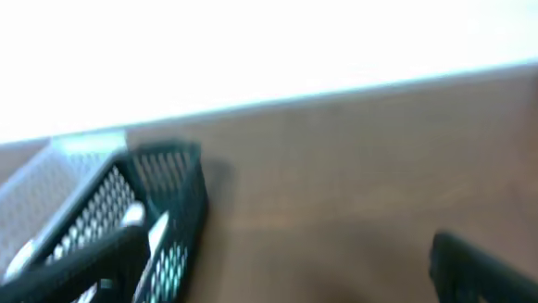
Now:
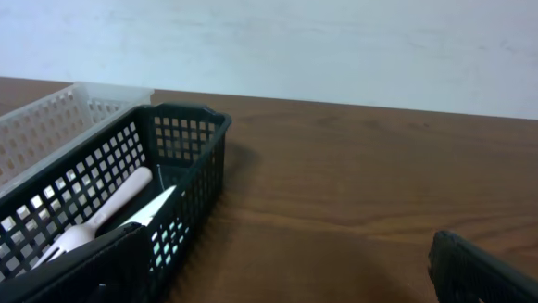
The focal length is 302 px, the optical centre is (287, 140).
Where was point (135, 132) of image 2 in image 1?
[120, 175]
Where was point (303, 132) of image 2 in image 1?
[272, 134]
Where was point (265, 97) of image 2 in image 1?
[232, 108]
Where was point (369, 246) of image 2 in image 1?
[340, 226]
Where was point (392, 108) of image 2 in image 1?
[349, 92]
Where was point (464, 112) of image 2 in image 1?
[413, 81]
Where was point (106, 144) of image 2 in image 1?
[97, 193]
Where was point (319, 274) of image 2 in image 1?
[302, 259]
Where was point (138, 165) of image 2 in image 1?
[130, 202]
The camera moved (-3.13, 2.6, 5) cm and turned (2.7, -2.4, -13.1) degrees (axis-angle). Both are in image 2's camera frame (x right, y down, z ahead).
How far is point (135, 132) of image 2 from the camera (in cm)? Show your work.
In image 1: (120, 175)
Lens distortion: small
With the camera's turn undone = (120, 175) rotated by (-2.7, 2.4, 13.1) degrees = (130, 152)
Disparity in y = 152 - 132 = 20 px
Pixels from centre = 152 - 140 = 12 px
Depth = (focal length * move down - pixels from centre * move ahead) / disparity = (302 * 2.6 - 12 * 5) / 20 = (785.2 - 60) / 20 = 725.2 / 20 = 36.3 cm
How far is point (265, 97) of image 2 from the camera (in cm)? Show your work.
In image 1: (232, 108)
Lens distortion: small
With the camera's turn undone = (232, 108) rotated by (-2.7, 2.4, 13.1) degrees = (252, 112)
Disparity in y = 112 - 97 = 15 px
Pixels from centre = 112 - 140 = -28 px
Depth = (focal length * move down - pixels from centre * move ahead) / disparity = (302 * 2.6 - (-28) * 5) / 15 = (785.2 - (-140)) / 15 = 925.2 / 15 = 61.7 cm
